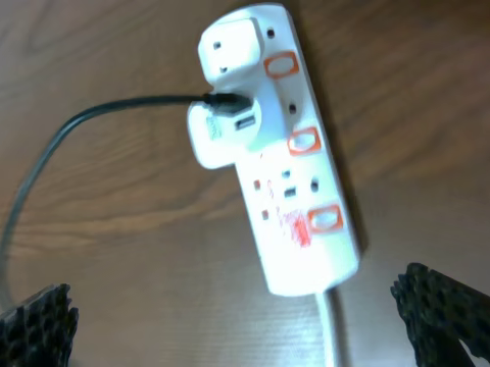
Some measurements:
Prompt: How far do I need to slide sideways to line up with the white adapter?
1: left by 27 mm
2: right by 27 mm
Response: 2

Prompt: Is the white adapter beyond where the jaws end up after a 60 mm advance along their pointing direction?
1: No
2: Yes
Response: 2

